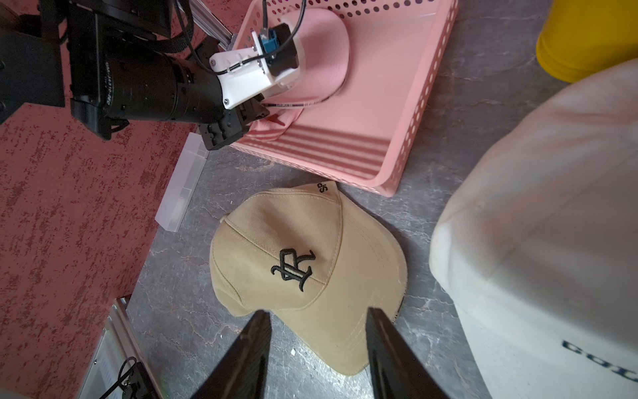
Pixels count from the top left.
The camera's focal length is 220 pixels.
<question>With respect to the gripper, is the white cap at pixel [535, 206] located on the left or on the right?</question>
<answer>right</answer>
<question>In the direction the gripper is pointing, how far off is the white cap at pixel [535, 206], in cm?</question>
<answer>4.4 cm</answer>
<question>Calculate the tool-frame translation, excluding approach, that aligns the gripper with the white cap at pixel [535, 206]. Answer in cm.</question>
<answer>11.9 cm right, 2.8 cm up</answer>
